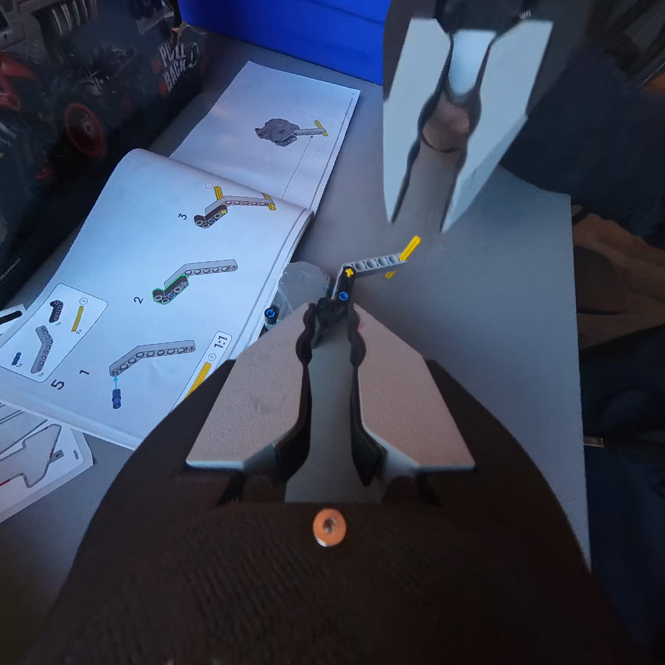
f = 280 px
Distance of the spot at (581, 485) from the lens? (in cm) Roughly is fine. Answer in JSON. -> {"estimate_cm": 17}
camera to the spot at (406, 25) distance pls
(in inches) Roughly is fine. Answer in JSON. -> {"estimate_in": 6}
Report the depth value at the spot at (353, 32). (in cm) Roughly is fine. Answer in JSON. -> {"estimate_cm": 29}
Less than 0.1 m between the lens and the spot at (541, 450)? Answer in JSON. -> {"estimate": false}
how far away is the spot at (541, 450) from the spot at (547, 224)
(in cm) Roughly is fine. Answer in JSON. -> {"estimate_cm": 21}
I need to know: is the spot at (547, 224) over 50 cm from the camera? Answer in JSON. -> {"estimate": false}
